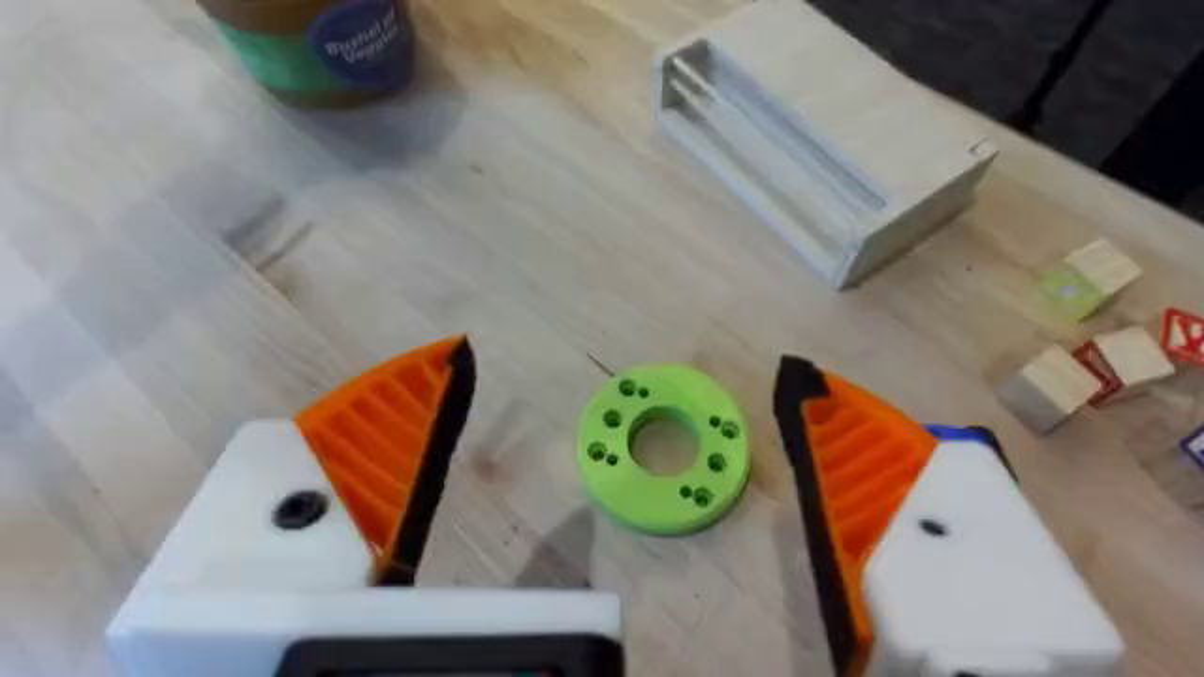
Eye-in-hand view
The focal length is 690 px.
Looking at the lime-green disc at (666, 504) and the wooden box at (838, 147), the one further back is the wooden box.
